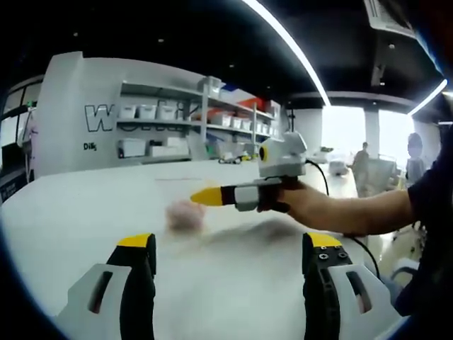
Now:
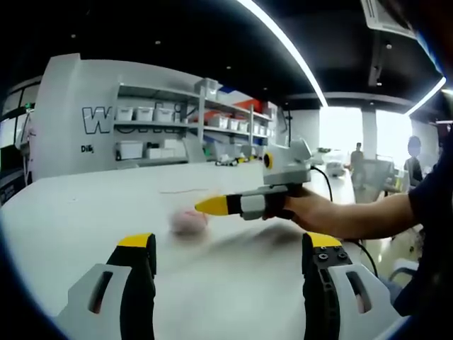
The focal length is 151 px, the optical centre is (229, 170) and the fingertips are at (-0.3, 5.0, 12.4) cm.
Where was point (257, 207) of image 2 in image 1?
[250, 198]
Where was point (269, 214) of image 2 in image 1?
[264, 206]
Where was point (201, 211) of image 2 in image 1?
[196, 202]
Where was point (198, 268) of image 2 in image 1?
[195, 260]
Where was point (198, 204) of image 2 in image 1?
[193, 195]
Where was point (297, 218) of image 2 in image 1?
[292, 211]
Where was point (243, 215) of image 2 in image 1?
[238, 206]
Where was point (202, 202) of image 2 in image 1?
[197, 193]
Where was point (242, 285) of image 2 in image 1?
[238, 278]
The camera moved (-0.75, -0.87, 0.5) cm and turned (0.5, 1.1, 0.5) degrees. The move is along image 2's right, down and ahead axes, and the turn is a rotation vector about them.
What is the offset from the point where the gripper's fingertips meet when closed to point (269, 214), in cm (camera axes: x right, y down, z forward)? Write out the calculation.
Same point in image 1: (264, 206)
Lens distortion: small
Without the rotation = (264, 206) rotated by (-0.5, -1.1, -0.5) degrees = (261, 207)
Parallax in x = 261 − 269 = -8 px, too small to triangulate
Depth by eye ≈ 22.7 cm
Right of the camera ≈ 6.3 cm
Down from the camera ≈ 7.0 cm
Offset = (right, down, depth) − fingertips = (6.3, 7.0, 22.7) − (-0.3, 5.0, 12.4) = (6.6, 2.0, 10.3) cm
Between the fingers? no
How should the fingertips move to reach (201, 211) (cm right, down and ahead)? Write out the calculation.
Same point in image 1: (196, 202)
Lens distortion: small
Without the rotation = (196, 202) rotated by (-0.5, -1.1, -0.5) degrees = (193, 204)
Parallax in x = 193 − 201 = -8 px, too small to triangulate
Depth by eye ≈ 20.7 cm
Right of the camera ≈ -4.1 cm
Down from the camera ≈ 5.9 cm
Offset = (right, down, depth) − fingertips = (-4.1, 5.9, 20.7) − (-0.3, 5.0, 12.4) = (-3.8, 0.9, 8.3) cm
Between the fingers? no
